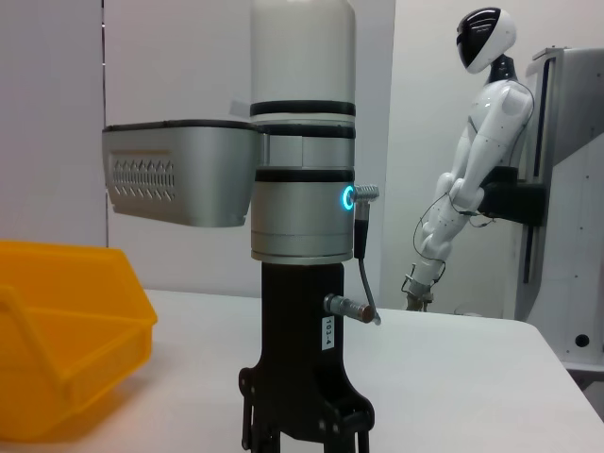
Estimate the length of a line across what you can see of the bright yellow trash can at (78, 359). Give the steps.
Actual size: about 16.5 cm
Edges: (78, 246), (78, 433)
Size in the image = 433 - 246 = 187 px
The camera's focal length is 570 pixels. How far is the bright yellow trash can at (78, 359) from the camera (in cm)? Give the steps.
Distance = focal length * actual size / size in the image = 570 * 16.5 / 187 = 50.3 cm
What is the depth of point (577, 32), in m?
2.341
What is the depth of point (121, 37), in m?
0.802
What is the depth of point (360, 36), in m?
0.761
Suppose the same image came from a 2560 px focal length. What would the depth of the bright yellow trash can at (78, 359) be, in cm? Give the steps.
Distance = focal length * actual size / size in the image = 2560 * 16.5 / 187 = 225.9 cm
